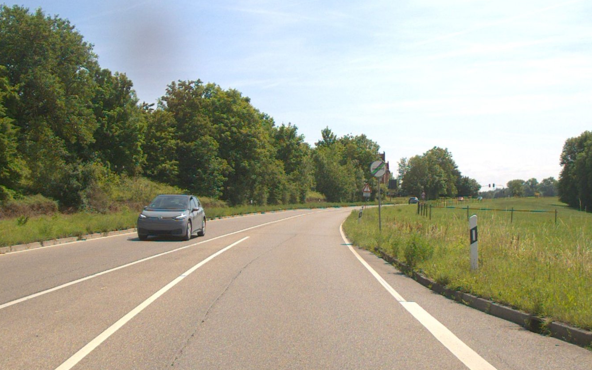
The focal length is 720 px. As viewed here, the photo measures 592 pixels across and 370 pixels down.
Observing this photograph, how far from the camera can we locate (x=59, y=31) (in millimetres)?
36128

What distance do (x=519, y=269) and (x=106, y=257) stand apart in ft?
34.1

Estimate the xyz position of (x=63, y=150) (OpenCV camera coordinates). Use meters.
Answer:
(-15.97, -2.27, 48.81)

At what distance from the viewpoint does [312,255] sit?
771 inches

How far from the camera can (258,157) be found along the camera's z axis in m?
77.1

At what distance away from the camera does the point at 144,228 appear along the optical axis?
30926 millimetres

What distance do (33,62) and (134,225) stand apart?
12.0 meters

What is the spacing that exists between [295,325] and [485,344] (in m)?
2.24

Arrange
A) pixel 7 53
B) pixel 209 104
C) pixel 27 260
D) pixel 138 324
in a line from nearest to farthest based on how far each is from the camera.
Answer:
pixel 138 324 → pixel 27 260 → pixel 7 53 → pixel 209 104

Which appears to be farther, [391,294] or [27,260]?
[27,260]

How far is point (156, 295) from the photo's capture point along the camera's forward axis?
10954 mm

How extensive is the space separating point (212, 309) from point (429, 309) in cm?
307

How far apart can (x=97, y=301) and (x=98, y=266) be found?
5.49 meters

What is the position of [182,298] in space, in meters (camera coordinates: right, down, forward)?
(-1.73, 1.65, 10.82)

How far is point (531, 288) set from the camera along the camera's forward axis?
950 centimetres

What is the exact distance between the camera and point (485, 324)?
8994 mm

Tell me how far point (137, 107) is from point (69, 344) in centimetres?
4979

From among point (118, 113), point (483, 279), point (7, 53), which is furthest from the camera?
point (118, 113)

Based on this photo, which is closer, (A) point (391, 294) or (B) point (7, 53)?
(A) point (391, 294)

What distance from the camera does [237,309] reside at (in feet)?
32.7

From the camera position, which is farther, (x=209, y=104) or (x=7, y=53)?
(x=209, y=104)

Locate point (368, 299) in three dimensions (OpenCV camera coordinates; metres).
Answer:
(1.10, 1.68, 11.00)

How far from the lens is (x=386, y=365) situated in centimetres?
665
